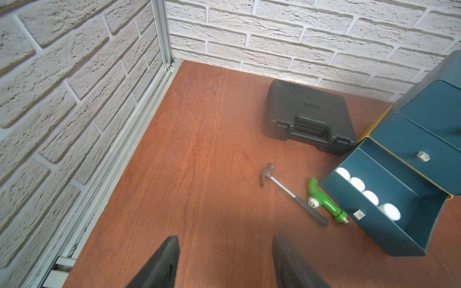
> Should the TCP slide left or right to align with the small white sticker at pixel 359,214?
right
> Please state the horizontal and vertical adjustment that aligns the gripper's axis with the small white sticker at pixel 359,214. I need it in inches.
right: 11.0 inches; down: 7.2 inches
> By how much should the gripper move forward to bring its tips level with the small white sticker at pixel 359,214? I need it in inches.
approximately 7.2 inches
